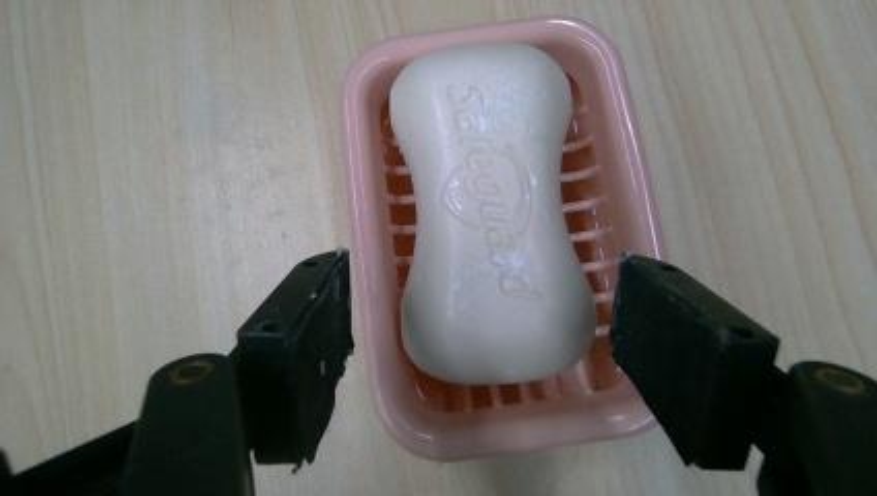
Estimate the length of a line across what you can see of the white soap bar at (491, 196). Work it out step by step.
Physical size ~ 8.9 cm
Edges: (484, 45), (501, 383)
Size in the image = sqrt((501 - 484)**2 + (383 - 45)**2) = 338 px
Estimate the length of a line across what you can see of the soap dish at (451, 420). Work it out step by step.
Physical size ~ 12.0 cm
Edges: (475, 27), (532, 449)
Size in the image = sqrt((532 - 475)**2 + (449 - 27)**2) = 426 px
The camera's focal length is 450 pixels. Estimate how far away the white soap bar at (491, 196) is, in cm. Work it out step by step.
Distance = focal length * physical size / size in the image = 450 * 8.9 / 338 = 11.8 cm
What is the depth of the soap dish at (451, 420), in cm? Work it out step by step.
Distance = focal length * physical size / size in the image = 450 * 12.0 / 426 = 12.7 cm
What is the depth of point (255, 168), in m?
0.166
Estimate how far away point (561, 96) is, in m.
0.119
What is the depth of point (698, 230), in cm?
15.7
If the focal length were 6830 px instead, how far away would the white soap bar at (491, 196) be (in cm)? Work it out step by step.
Distance = focal length * physical size / size in the image = 6830 * 8.9 / 338 = 179.8 cm
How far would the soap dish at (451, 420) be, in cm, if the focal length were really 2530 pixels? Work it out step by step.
Distance = focal length * physical size / size in the image = 2530 * 12.0 / 426 = 71.3 cm
